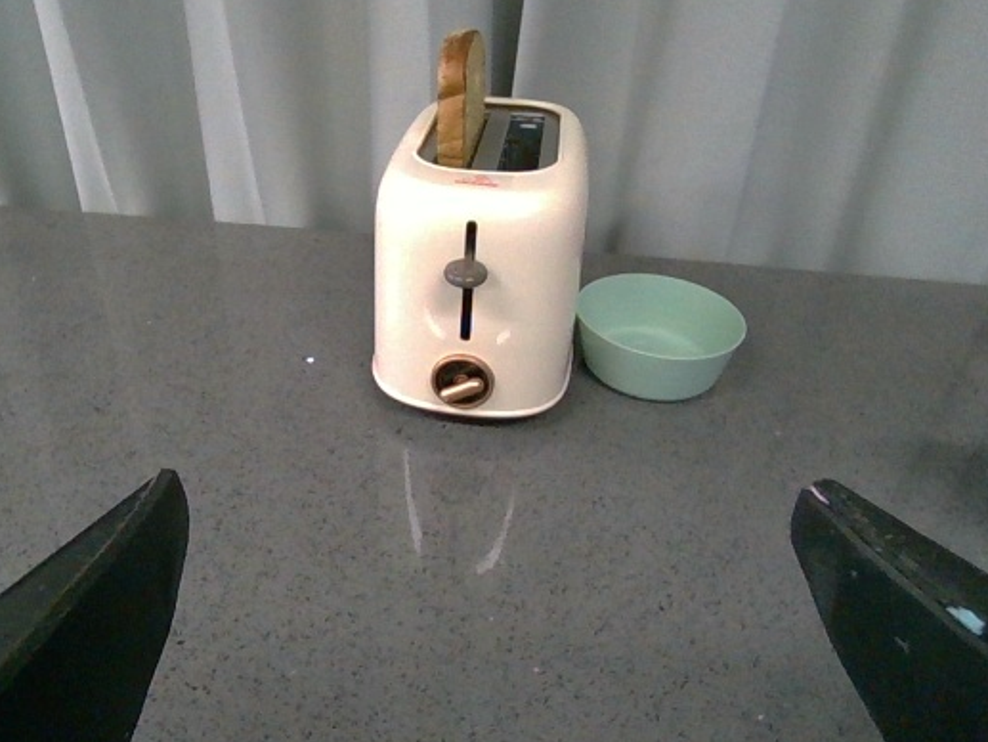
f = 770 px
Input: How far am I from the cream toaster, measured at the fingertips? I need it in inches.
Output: 13.3 inches
